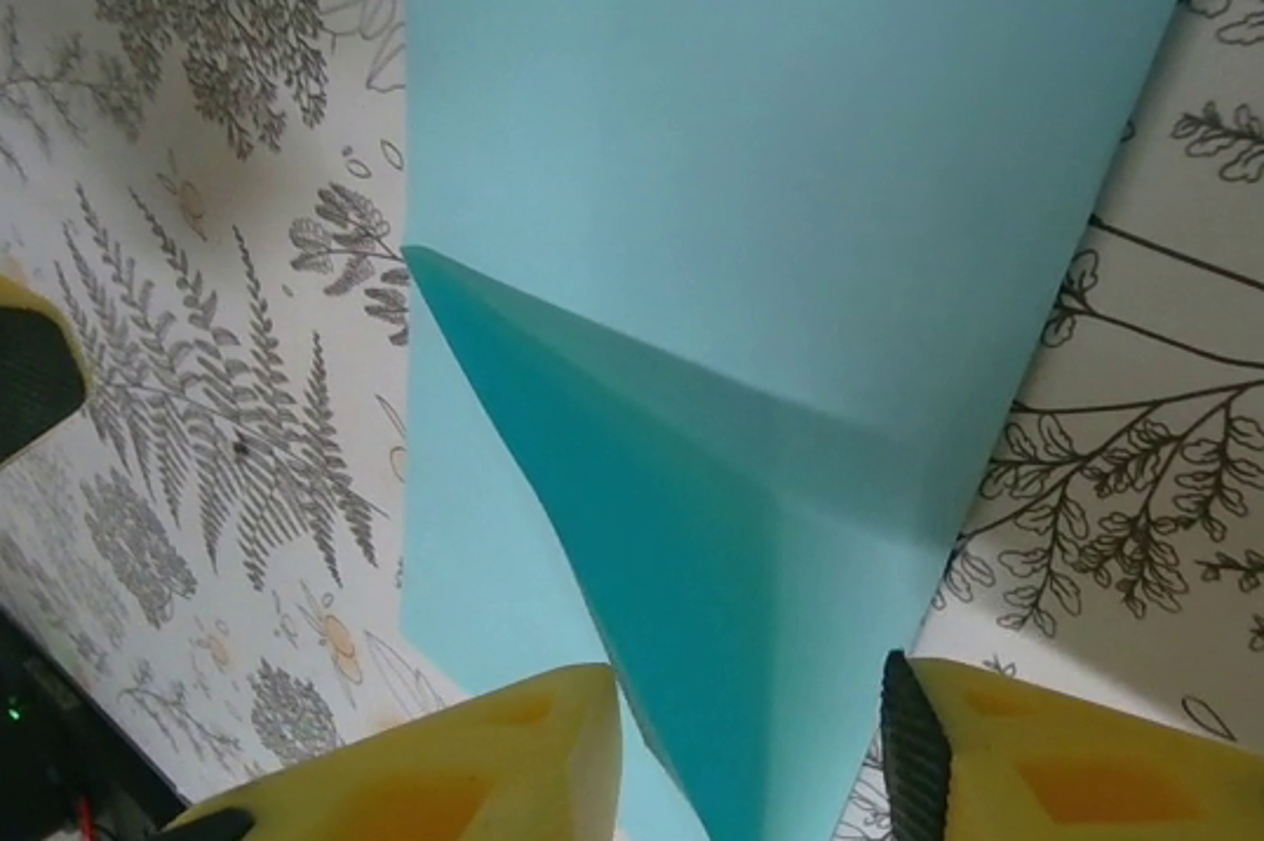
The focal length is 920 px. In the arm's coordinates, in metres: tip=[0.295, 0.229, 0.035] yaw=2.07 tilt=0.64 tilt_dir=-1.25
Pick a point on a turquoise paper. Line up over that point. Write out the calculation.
Turquoise paper: pixel (778, 64)
Spot straight below the gripper: (865, 597)
Offset right in the image ≈ -0.011 m
Offset up in the image ≈ 0.062 m
Image right, in the arm's axes = (cos(yaw), sin(yaw)) = (cos(2.07), sin(2.07)) = (-0.479, 0.878)
Image up, in the arm's axes = (-sin(yaw), cos(yaw)) = (-0.878, -0.479)
Move = offset right · image right + offset up · image up = -0.011 · (-0.479, 0.878) + 0.062 · (-0.878, -0.479) = (-0.049, -0.039) m
Goal = tip + move = (0.295, 0.229) + (-0.049, -0.039) = (0.246, 0.190) m
Length of the move = √((-0.049)² + (-0.039)²) = 0.063 m
Lined up to begin with (within 0.02 m)? 0.063 ≥ 0.02, so no
